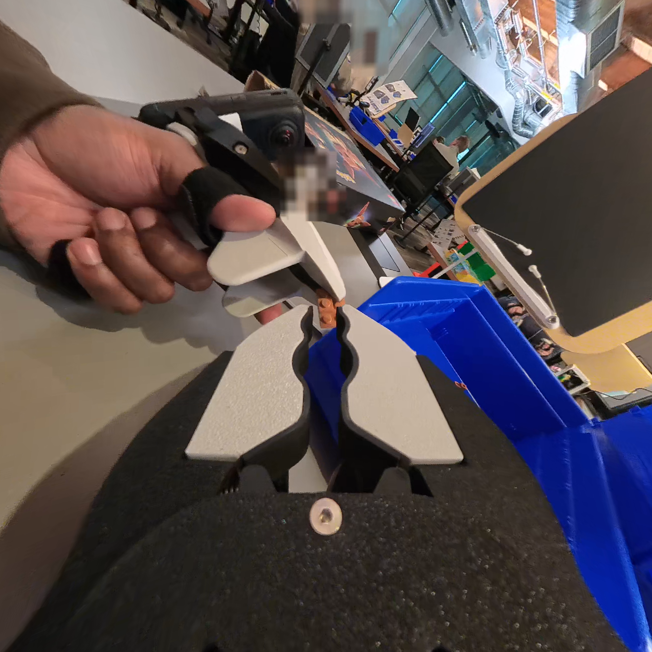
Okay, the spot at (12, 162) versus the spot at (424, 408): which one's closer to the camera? The spot at (424, 408).
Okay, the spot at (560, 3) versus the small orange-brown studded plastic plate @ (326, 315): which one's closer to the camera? The small orange-brown studded plastic plate @ (326, 315).
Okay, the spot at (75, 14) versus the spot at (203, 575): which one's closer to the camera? The spot at (203, 575).
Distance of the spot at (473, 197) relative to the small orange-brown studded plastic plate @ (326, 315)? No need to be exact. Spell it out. Four hundred eighty-two millimetres.
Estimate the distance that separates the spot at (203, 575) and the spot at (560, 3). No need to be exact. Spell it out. Four thousand eight hundred thirty-six millimetres.
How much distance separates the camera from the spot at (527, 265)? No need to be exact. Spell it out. Four hundred fifty millimetres.
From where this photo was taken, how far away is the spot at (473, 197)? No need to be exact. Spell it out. Four hundred eighty-nine millimetres.
